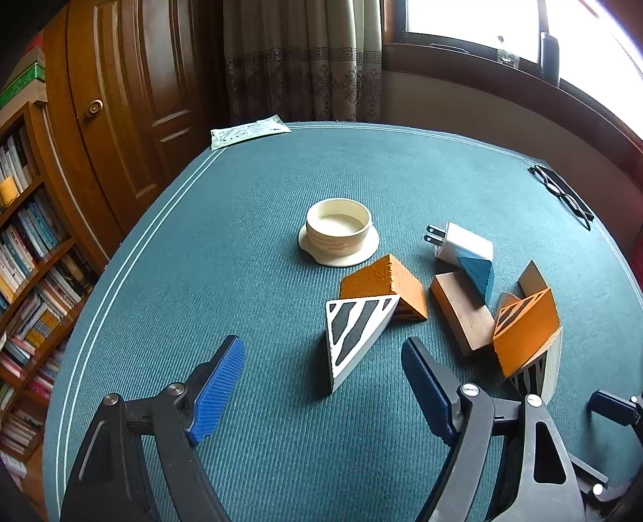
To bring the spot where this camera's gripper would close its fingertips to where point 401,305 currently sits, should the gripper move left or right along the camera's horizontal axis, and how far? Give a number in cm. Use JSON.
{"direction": "right", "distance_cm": 4.7}

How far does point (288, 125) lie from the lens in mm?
427

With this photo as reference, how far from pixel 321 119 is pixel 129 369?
88.3cm

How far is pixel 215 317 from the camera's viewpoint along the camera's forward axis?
6.17 inches

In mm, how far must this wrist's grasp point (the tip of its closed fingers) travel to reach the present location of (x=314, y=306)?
34

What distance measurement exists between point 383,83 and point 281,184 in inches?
28.80

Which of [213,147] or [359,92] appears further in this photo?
[359,92]

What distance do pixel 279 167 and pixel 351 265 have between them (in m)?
0.189

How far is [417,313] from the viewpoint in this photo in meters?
0.145

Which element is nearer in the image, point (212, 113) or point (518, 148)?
point (518, 148)

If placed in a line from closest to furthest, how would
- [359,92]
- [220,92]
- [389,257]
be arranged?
[389,257]
[359,92]
[220,92]

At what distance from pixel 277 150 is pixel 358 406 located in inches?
13.55

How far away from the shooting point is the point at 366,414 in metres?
0.115

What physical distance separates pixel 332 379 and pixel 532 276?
177 mm

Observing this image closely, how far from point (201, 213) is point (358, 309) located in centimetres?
20.3

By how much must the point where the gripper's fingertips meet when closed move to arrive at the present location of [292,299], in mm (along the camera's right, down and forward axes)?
(-20, -16, 35)

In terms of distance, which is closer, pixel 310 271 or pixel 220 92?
pixel 310 271

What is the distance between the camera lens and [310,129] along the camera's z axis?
1.302ft

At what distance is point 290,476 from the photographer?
0.093 metres

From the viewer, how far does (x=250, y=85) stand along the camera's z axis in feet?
2.309

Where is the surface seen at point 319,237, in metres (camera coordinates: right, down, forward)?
(-0.001, -0.025, 0.178)

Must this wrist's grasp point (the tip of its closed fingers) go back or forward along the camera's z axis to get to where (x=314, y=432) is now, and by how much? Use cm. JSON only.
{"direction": "back", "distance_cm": 2.1}

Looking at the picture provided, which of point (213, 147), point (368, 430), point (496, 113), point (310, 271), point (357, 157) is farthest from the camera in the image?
point (496, 113)

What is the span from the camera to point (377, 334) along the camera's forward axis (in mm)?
127

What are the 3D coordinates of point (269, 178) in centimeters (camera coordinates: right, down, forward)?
(-6.2, -11.2, 27.6)

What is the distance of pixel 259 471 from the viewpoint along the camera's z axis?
0.094 metres

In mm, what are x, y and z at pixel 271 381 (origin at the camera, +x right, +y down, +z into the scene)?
(-29, 62, 129)
